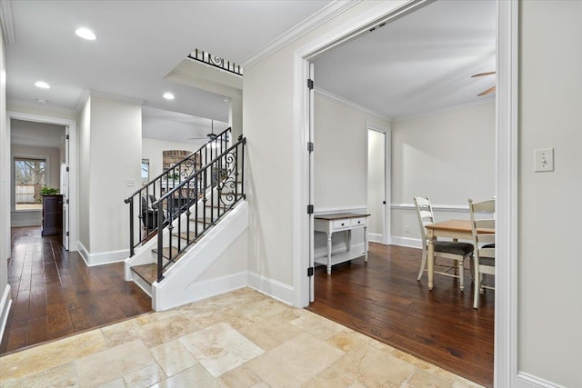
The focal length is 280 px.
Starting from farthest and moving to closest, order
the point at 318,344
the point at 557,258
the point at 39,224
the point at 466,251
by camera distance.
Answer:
the point at 39,224 → the point at 466,251 → the point at 318,344 → the point at 557,258

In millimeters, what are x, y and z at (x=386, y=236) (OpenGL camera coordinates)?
(2026, -903, -5895)

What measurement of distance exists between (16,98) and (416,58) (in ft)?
19.8

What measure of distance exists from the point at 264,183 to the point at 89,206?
3049mm

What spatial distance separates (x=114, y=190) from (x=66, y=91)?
1618mm

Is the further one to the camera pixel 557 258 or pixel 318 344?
pixel 318 344

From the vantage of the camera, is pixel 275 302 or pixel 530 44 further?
pixel 275 302

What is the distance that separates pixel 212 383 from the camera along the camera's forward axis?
1.61m

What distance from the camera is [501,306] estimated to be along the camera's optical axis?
4.92 ft

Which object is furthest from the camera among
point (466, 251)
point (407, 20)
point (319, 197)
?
point (319, 197)

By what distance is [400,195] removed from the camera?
582 cm

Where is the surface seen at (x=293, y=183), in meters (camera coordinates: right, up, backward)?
(0.02, 0.11, -2.71)

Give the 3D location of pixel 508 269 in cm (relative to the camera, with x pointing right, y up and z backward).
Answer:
(115, -40, -148)

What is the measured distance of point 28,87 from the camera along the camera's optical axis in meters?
4.07

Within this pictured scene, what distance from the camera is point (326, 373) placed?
169 centimetres

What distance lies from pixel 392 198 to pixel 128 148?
16.6ft

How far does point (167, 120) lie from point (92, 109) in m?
2.94

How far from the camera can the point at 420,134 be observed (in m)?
5.54

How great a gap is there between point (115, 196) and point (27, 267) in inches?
60.0

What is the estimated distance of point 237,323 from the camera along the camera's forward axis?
233 centimetres

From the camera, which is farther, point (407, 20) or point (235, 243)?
point (235, 243)

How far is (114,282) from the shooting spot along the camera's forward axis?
136 inches

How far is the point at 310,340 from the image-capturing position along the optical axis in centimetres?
206
